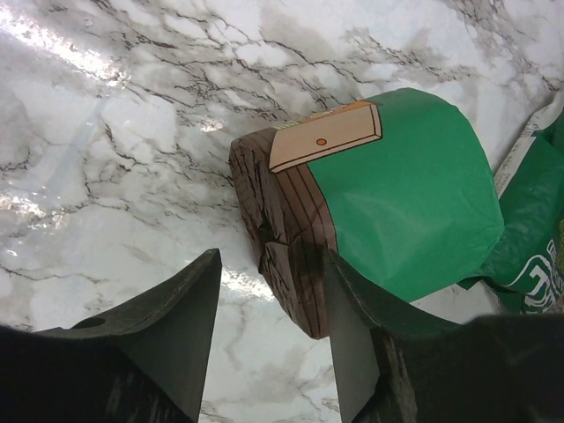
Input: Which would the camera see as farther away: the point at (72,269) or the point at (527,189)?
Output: the point at (527,189)
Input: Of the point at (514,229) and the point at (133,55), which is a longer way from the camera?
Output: the point at (514,229)
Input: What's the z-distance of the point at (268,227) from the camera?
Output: 17.7 centimetres
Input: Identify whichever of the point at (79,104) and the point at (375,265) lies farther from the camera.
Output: the point at (79,104)
